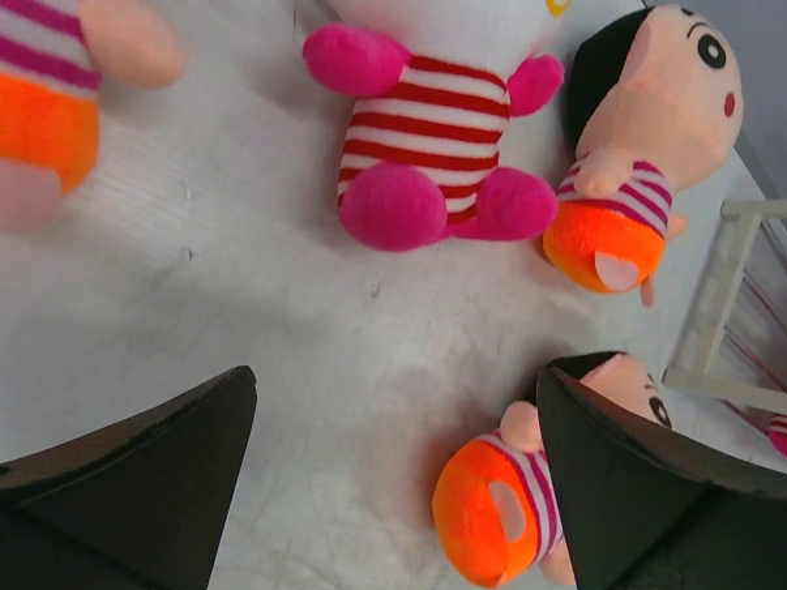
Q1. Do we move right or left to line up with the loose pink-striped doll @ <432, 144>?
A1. right

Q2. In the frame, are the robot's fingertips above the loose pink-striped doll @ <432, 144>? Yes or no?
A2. No.

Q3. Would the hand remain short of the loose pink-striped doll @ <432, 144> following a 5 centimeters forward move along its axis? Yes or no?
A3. Yes.

